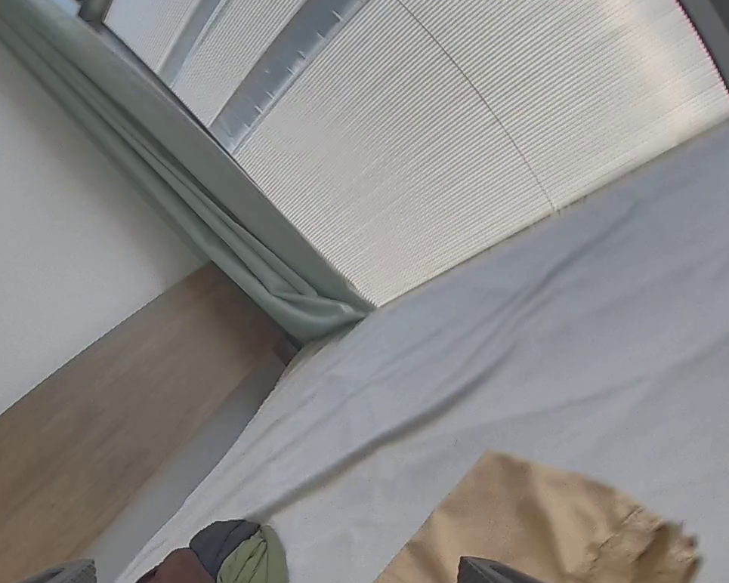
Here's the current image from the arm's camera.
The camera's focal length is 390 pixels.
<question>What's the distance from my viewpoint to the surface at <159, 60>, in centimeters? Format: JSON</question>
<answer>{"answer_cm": 119.8}</answer>
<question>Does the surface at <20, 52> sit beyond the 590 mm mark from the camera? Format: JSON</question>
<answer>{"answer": true}</answer>
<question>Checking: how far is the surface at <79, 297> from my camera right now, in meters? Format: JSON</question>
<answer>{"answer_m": 0.967}</answer>
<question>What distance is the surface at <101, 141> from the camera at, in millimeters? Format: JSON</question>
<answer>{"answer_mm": 1219}</answer>
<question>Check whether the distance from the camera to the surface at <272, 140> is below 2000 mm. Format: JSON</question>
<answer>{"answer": true}</answer>
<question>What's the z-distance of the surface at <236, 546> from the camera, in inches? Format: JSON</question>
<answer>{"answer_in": 18.5}</answer>
